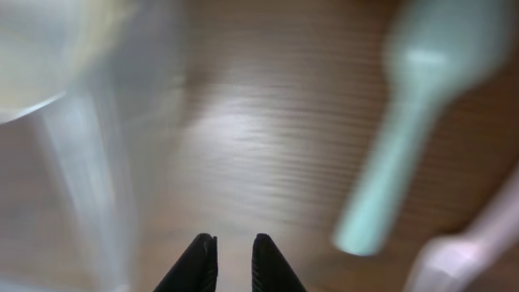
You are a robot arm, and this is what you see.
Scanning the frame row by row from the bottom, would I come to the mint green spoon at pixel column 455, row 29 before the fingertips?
No.
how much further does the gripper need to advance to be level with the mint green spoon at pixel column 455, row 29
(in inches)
2.8 inches more.
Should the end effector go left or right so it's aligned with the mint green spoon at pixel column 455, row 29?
It's right for the mint green spoon at pixel column 455, row 29.
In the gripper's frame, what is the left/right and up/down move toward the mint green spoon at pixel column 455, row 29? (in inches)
The in-plane displacement from the gripper axis to the mint green spoon at pixel column 455, row 29 amounts to 3.6 inches to the right and 2.1 inches up.
